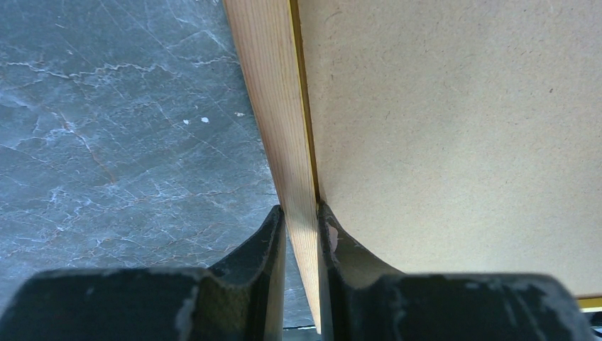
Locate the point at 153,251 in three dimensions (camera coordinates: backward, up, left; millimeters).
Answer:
(-194, -51, 97)

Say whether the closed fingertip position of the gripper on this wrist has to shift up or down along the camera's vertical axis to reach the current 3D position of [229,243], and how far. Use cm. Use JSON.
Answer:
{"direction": "down", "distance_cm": 2.6}

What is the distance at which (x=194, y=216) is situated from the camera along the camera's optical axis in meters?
0.166

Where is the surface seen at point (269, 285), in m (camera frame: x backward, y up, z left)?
(-0.074, -0.028, 0.009)

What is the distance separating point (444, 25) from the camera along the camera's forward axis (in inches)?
3.73

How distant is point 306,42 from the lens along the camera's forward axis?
0.096m

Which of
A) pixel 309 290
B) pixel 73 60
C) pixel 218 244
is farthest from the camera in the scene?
pixel 309 290

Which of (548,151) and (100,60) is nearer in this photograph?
(100,60)

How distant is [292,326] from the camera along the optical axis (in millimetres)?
335

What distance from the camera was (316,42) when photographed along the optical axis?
0.096 metres

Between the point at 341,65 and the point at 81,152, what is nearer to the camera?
the point at 341,65

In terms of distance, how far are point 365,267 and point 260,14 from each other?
72 millimetres

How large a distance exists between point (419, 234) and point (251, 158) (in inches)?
4.43

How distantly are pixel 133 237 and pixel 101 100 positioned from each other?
100 millimetres

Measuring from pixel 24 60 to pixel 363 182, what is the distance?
0.134 metres

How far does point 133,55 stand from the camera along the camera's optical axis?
0.097 metres

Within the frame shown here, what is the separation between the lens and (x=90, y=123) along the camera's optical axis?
0.116 m

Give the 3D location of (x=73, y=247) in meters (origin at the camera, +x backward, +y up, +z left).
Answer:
(-0.185, -0.046, 0.141)

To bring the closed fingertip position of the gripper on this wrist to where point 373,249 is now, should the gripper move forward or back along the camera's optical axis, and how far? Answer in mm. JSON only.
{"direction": "forward", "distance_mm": 45}

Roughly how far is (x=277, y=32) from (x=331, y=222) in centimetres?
6.7

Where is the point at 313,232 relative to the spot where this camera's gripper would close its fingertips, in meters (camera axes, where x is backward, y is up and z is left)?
(-0.016, -0.014, -0.006)

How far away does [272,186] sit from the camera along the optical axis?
15.1 cm

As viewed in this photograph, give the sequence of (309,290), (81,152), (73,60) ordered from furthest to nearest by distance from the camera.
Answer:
(309,290)
(81,152)
(73,60)

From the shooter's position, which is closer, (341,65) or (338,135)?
(341,65)

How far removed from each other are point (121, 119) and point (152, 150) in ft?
0.059

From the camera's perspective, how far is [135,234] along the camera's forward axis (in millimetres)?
177

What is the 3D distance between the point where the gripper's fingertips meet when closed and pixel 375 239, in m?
0.061
